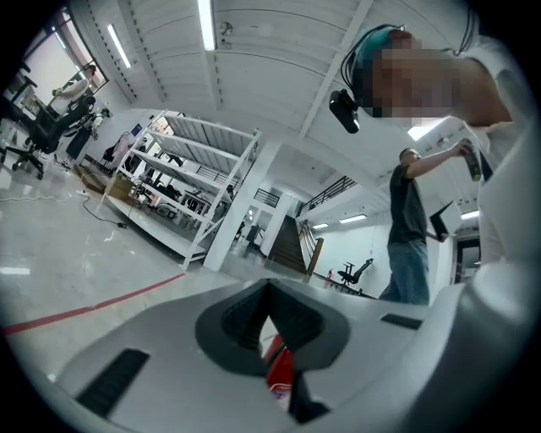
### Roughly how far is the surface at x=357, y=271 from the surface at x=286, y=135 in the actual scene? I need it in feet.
12.0

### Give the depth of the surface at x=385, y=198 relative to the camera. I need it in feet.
8.0

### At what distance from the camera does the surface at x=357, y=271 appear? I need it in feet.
9.2

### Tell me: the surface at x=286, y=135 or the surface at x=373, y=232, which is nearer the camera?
surface at x=286, y=135

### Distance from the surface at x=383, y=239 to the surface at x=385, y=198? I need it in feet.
4.1

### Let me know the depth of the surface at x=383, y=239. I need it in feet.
9.4

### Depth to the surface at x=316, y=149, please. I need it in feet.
7.3

